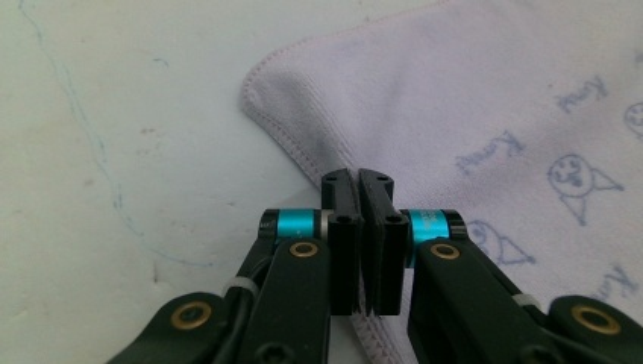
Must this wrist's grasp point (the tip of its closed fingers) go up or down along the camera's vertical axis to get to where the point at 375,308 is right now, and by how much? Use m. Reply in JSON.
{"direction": "down", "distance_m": 0.024}

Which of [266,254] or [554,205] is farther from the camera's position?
[554,205]

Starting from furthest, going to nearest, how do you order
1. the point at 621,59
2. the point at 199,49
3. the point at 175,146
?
1. the point at 621,59
2. the point at 199,49
3. the point at 175,146

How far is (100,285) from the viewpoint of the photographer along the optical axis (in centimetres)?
10.0

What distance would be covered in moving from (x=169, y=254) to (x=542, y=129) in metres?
0.157

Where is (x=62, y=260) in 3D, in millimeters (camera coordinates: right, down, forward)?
(-81, 24, 102)

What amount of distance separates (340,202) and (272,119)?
0.196 ft

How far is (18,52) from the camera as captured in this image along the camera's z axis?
13.5 centimetres

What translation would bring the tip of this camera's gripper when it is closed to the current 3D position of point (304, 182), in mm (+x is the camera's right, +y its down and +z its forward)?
(-16, -7, 0)

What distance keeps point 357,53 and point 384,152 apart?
2.07 inches

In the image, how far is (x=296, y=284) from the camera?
0.202ft

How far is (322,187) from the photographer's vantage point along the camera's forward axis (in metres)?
0.095

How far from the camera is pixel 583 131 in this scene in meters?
0.144

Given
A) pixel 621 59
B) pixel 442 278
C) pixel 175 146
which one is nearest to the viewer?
pixel 442 278

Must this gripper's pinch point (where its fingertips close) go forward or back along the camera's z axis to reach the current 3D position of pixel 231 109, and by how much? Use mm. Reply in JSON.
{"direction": "forward", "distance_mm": 18}

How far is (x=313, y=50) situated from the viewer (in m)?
0.149

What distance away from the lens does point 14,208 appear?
10.8cm

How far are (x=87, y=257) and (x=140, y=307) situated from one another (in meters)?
0.024

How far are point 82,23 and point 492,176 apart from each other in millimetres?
187

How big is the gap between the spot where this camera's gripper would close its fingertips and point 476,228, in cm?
4.8

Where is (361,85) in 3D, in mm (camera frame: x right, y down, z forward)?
(17, -42, 143)

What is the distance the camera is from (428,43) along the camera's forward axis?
159 mm

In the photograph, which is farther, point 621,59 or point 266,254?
point 621,59

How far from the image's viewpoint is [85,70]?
134 mm

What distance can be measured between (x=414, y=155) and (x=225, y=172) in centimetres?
7.3

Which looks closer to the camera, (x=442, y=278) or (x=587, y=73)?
(x=442, y=278)

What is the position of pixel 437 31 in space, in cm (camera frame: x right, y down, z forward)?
(5.8, -7.5, 16.3)
